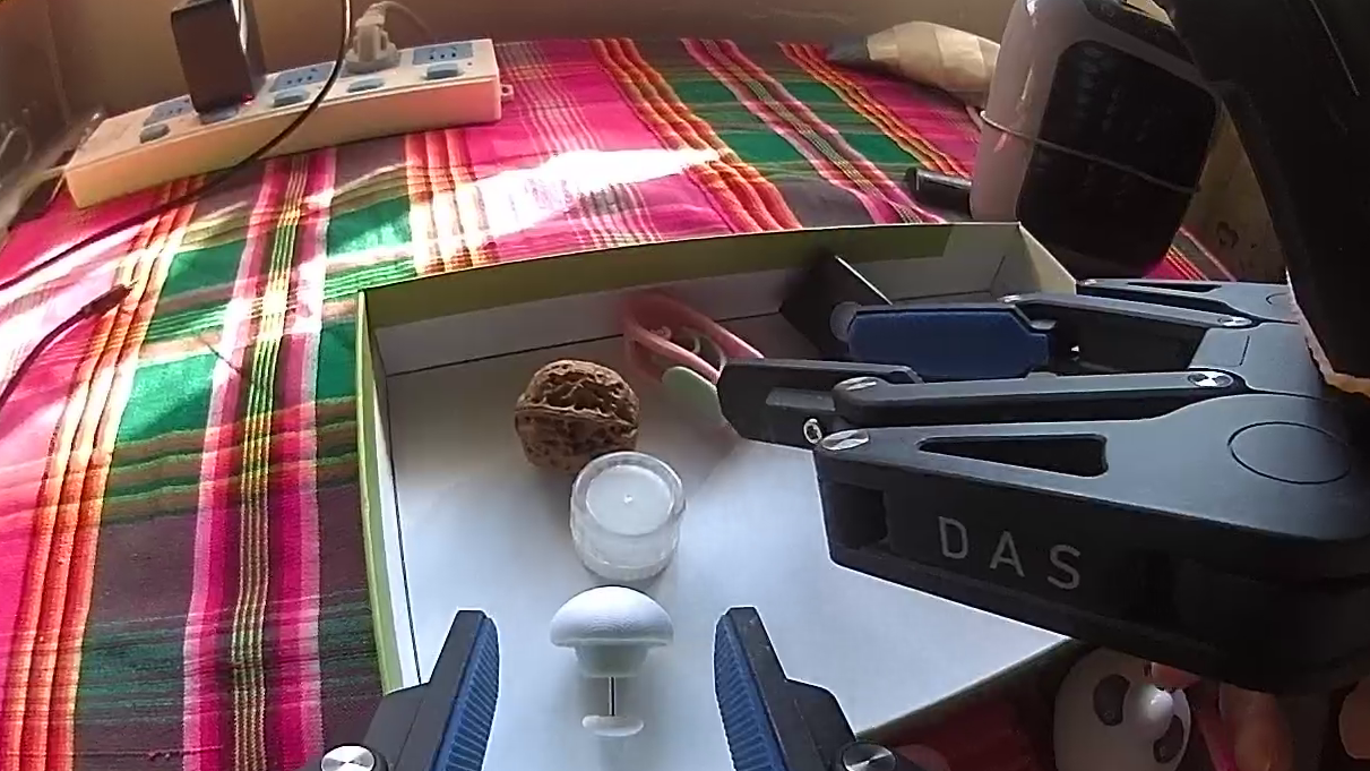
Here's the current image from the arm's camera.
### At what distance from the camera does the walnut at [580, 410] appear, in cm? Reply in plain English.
The z-distance from the camera to the walnut at [580, 410] is 16.9 cm.

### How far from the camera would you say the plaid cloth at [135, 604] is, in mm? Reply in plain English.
The plaid cloth at [135, 604] lies at roughly 158 mm from the camera.

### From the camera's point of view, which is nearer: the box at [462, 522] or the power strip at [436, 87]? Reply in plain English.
Depth-wise, of the box at [462, 522] and the power strip at [436, 87], the nearer is the box.

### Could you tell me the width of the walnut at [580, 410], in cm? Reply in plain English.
The true width of the walnut at [580, 410] is 3.1 cm.

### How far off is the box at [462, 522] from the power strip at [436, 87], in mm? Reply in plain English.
Measured point to point, the power strip at [436, 87] and the box at [462, 522] are 246 mm apart.

